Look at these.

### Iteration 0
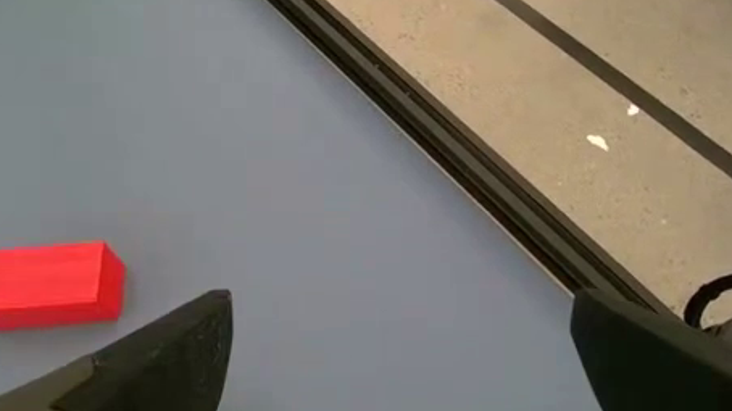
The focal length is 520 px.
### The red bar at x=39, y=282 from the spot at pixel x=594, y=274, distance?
26.3 centimeters

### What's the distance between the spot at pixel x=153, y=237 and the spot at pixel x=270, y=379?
9.9 centimeters

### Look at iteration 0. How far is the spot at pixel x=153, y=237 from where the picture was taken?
27.3 centimeters


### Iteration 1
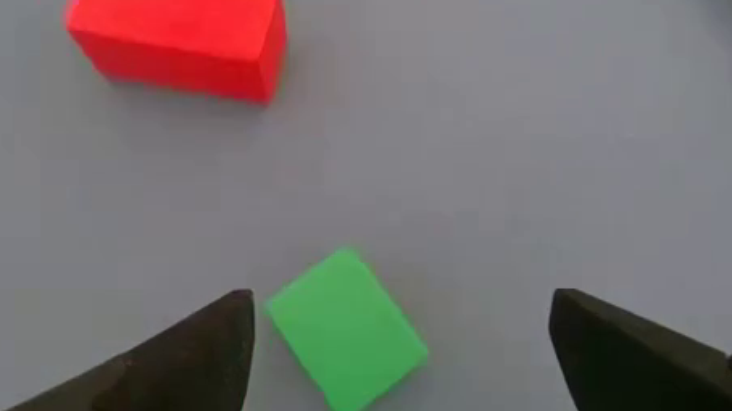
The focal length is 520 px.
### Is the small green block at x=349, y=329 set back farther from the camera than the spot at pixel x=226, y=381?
yes

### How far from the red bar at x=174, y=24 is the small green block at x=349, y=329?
10.5 centimeters

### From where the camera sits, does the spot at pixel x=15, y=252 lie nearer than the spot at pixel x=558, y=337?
no

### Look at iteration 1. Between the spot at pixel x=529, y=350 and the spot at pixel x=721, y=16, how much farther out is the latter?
4.7 centimeters


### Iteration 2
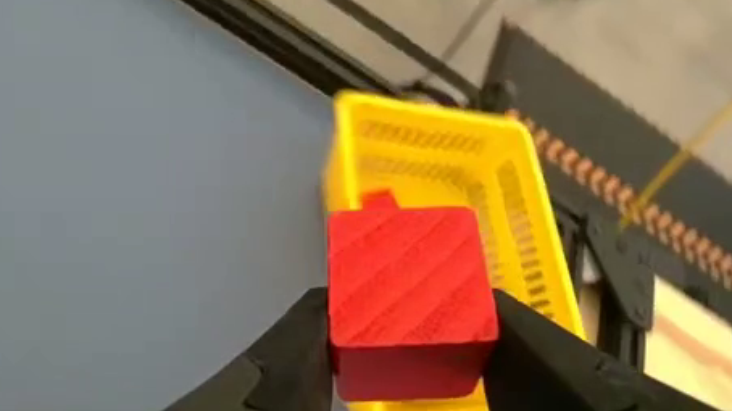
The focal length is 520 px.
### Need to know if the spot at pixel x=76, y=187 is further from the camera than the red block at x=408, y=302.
yes

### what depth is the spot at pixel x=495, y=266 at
29.4 centimeters

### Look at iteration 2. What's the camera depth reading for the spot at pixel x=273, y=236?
26.9 centimeters

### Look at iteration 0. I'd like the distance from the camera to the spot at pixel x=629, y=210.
131.4 centimeters

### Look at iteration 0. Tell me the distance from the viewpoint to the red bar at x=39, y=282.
22.4 centimeters

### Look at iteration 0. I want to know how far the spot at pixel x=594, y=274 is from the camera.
26.6 centimeters

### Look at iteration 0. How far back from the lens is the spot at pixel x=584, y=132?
143.5 centimeters

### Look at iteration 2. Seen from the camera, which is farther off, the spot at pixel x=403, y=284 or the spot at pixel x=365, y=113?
the spot at pixel x=365, y=113

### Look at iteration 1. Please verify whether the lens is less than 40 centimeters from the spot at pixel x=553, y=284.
yes

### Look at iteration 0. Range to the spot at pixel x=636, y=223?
129.6 centimeters

